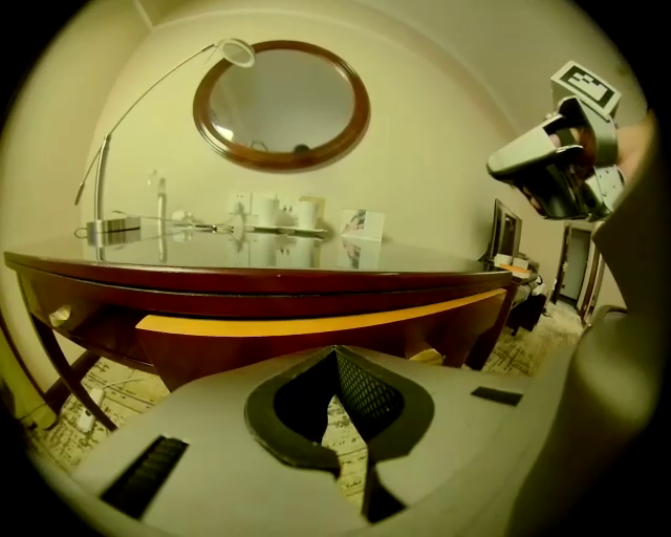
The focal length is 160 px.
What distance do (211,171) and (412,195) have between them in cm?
94.1

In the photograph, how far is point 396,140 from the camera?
2.151 feet

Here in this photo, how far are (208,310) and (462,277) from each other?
0.783 feet

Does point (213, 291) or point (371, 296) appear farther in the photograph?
point (371, 296)

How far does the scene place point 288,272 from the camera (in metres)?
0.104

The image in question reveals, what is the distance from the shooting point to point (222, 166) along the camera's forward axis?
48.8cm

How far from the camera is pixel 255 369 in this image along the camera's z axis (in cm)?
7.3

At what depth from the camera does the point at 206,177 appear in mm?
478

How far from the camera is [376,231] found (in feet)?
1.956

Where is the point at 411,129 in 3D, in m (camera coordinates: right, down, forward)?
(0.447, -0.760, 0.661)

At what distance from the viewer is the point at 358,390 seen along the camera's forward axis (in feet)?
0.257

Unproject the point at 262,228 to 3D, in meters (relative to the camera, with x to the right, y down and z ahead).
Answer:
(-0.216, -0.121, 0.472)

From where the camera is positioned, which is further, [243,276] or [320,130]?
[320,130]

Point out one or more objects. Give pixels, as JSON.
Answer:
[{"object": "round mirror", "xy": [280, 106]}]

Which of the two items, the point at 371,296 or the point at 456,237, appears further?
the point at 456,237

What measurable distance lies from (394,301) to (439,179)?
41.29 inches

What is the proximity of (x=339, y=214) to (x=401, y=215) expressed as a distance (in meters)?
0.336

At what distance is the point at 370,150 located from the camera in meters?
0.636
